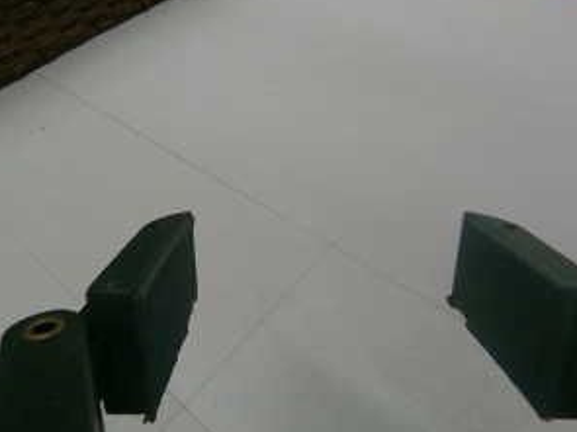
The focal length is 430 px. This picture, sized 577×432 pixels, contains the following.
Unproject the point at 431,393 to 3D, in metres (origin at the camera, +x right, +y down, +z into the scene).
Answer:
(0.051, 0.064, 0.152)

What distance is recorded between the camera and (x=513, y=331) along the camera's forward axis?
0.260 feet

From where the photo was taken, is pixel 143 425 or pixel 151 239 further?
pixel 143 425

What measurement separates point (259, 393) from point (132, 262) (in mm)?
101

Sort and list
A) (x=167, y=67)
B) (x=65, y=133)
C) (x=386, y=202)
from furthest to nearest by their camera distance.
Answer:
(x=167, y=67) → (x=65, y=133) → (x=386, y=202)

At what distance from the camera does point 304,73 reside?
0.956ft

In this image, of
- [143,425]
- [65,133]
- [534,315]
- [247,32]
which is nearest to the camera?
[534,315]

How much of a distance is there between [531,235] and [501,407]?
91 mm

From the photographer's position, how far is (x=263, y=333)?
17.3 cm

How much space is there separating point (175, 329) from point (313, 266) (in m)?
0.113

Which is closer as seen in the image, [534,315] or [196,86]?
[534,315]

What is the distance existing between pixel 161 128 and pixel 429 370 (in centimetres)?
20.7

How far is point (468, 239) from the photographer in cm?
9.4

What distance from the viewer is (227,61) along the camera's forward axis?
1.018ft

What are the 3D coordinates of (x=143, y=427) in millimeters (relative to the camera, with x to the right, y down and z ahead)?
(-53, 77, 154)

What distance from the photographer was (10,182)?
0.249 metres

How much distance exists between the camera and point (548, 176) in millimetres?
212

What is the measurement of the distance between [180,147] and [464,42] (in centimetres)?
20.9

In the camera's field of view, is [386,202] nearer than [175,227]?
No

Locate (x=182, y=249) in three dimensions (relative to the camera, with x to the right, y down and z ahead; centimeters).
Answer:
(-2.2, 0.7, 9.0)

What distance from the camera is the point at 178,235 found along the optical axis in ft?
0.290

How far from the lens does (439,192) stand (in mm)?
213

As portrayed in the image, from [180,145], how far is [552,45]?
25.4cm
